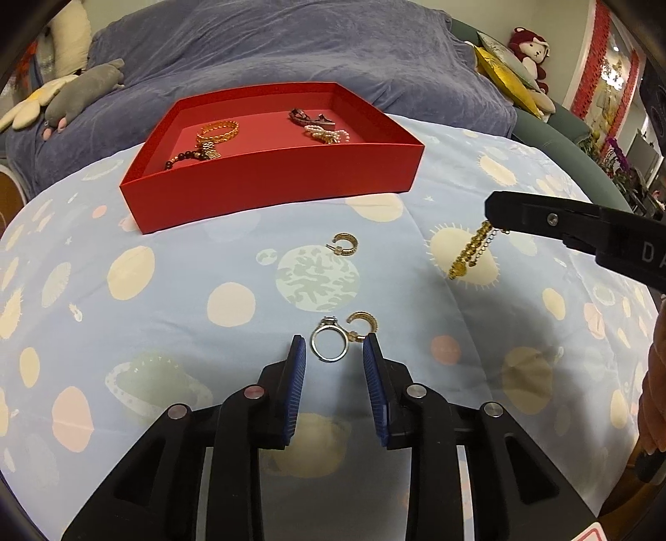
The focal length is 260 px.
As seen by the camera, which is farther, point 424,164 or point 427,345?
point 424,164

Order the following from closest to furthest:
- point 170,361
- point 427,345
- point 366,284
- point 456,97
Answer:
point 170,361
point 427,345
point 366,284
point 456,97

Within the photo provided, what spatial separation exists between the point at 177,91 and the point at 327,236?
797mm

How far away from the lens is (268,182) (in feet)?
0.572

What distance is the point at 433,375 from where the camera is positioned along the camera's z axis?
0.129 m

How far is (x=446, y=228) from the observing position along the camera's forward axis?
0.667 ft

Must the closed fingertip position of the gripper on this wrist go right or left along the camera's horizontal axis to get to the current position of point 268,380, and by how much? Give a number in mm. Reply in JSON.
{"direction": "left", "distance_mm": 25}

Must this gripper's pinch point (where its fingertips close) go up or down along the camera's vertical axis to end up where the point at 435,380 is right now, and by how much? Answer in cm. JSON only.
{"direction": "down", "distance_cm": 2.1}

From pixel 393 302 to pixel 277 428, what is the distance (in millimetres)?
108

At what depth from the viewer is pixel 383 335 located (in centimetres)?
14.2

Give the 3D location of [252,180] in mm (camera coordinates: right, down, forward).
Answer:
(-59, -71, 167)

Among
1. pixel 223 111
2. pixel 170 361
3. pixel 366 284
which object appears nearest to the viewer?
pixel 170 361

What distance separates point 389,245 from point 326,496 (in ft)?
0.535

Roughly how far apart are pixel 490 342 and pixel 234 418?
0.155 meters

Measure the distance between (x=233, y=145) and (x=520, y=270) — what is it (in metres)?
0.328

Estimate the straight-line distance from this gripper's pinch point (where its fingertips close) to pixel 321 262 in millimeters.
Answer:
60

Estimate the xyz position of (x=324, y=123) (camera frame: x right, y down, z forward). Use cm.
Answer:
(-1.3, -19.7, 28.3)

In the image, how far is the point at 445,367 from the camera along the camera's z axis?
0.133 metres

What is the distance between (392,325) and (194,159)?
26.3 centimetres

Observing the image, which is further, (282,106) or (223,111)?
(282,106)

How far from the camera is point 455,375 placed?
0.130 meters

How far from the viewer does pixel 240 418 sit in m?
0.065

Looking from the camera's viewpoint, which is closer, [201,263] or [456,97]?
[201,263]

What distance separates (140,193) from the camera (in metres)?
0.137

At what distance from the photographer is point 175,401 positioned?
104 millimetres

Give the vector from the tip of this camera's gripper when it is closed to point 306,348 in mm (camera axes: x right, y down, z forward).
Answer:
(-14, 1, 2)

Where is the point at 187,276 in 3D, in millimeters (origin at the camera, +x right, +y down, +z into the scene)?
(-95, -2, 148)
